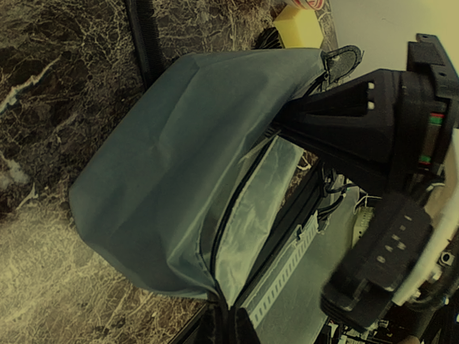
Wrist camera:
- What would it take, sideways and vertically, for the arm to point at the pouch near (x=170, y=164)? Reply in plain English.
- Go 23 mm to the left and 45 mm up.
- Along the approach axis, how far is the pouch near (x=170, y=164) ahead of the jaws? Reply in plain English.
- 40 mm ahead.
